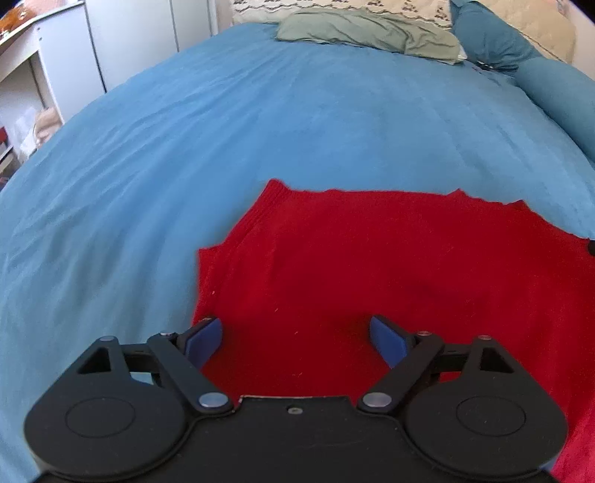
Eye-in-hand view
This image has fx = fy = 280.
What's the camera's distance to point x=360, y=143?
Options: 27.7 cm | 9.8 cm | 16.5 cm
27.7 cm
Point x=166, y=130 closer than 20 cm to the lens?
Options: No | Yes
No
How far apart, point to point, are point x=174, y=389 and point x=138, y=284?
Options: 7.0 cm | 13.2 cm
13.2 cm
